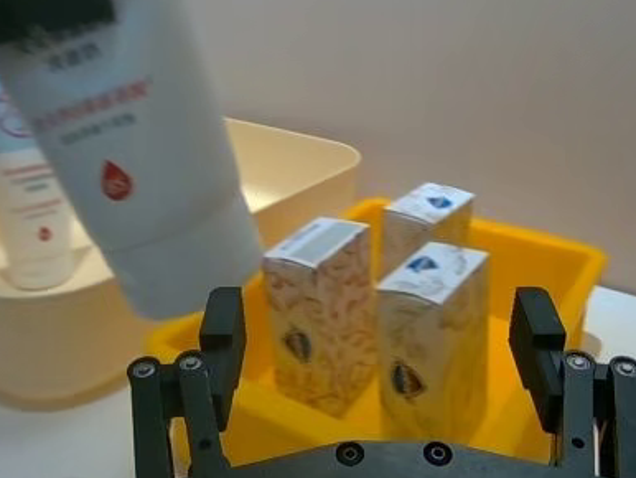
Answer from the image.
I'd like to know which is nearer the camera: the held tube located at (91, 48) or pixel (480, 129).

The held tube located at (91, 48).

